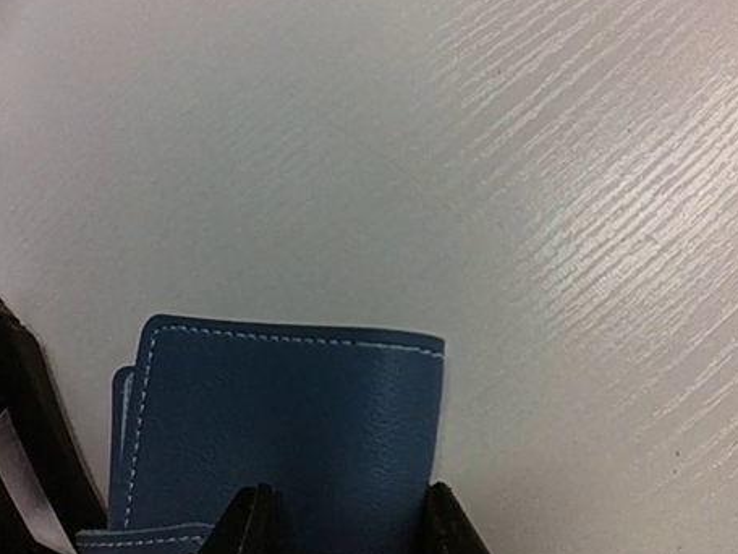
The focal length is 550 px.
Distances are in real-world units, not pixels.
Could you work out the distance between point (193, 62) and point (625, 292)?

13.2 centimetres

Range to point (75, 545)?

11.3 centimetres

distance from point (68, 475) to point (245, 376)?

6.2 centimetres

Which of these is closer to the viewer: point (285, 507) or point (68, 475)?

Point (285, 507)

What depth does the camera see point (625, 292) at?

9.7 centimetres

